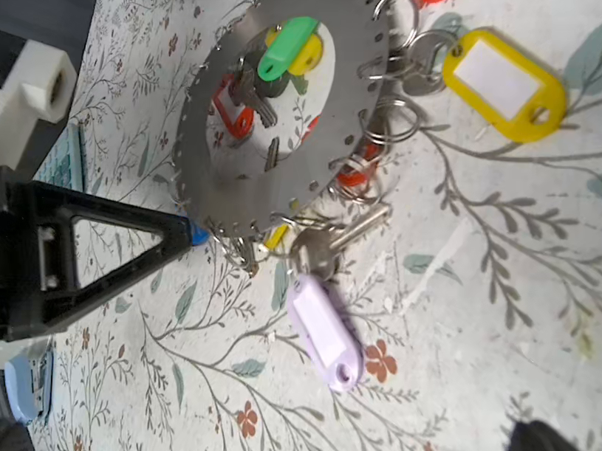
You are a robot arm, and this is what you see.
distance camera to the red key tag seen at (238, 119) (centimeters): 28.5
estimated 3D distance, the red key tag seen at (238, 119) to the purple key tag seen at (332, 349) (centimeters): 13.3
